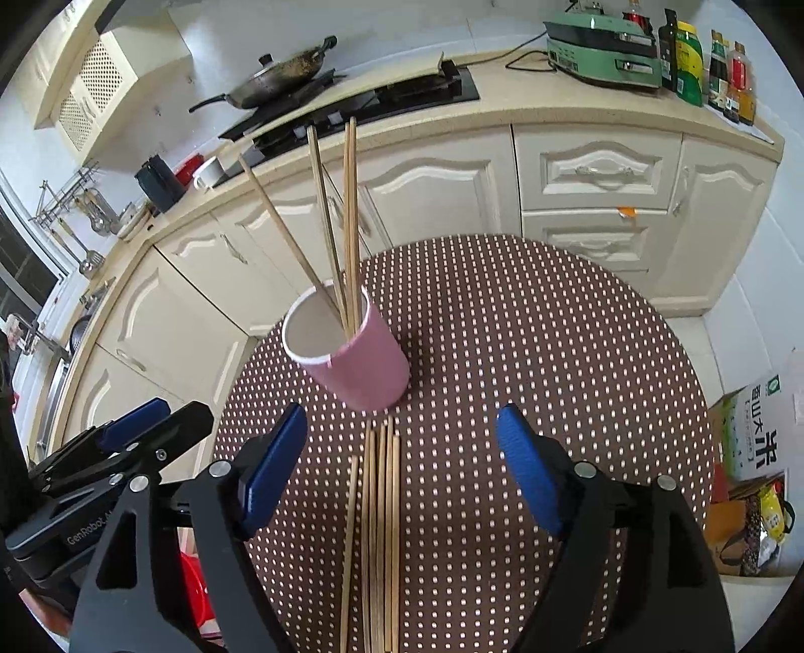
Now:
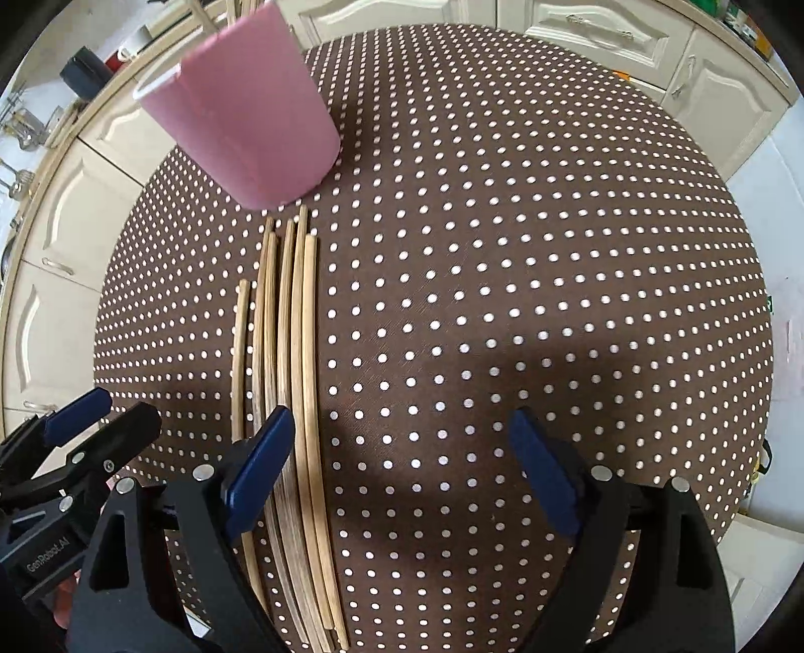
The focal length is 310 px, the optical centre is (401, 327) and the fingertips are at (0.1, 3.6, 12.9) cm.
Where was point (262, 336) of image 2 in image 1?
[368, 489]
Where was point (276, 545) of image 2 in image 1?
[365, 601]
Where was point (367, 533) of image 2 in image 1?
[421, 591]
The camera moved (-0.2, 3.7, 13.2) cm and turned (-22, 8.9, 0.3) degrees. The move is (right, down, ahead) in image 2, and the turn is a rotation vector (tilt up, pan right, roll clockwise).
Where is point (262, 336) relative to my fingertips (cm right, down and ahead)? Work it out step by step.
In image 1: (368, 489)
Lens distortion: large, but it mostly cancels out here
With the camera's turn undone = (368, 489) rotated by (22, -8.9, -0.3) degrees = (325, 360)
Disparity in x = 325 - 262 = 63 px
Pixels from centre = 325 - 401 = -76 px
Depth = (focal length * move right - pixels from centre * move ahead) / disparity = (310 * (-0.2) - (-76) * 13.2) / 63 = (-62 - (-1003.2)) / 63 = 941.2 / 63 = 14.9 cm
Right of the camera ~ -7.2 cm
Down from the camera ~ 0.5 cm
Offset = (right, down, depth) - fingertips = (-7.2, 0.5, 14.9) - (0.1, 3.6, 12.9) = (-7.3, -3.1, 2.0) cm
Between the fingers? no
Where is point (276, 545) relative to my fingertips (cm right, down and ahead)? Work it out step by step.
In image 1: (365, 601)
Lens distortion: too large to triangulate
Estimated depth ~ 11.5 cm
Right of the camera ~ -6.1 cm
Down from the camera ~ 10.7 cm
Offset = (right, down, depth) - fingertips = (-6.1, 10.7, 11.5) - (0.1, 3.6, 12.9) = (-6.2, 7.1, -1.4) cm
Between the fingers? no
